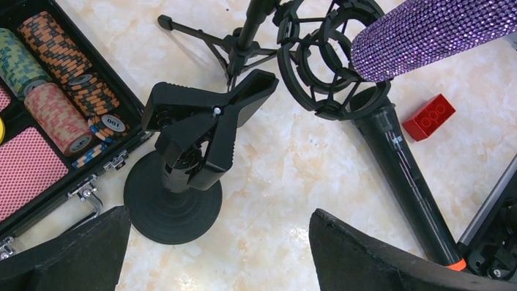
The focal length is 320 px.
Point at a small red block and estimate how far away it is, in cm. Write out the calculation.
Position in the image: (429, 117)
Opposite edges: (421, 108), (437, 128)
Apparent size = √((437 − 421)² + (128 − 108)²) = 26 px
Actual size ≈ 3.4 cm
Depth = focal length × actual size / apparent size = 320 × 3.4 / 26 = 41.8 cm
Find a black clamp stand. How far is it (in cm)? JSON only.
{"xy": [181, 201], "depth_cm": 34.6}
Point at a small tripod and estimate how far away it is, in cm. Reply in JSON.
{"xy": [239, 45], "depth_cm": 32.7}
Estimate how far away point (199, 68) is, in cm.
39.9
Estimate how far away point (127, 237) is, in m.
0.149
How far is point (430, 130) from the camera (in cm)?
41.8
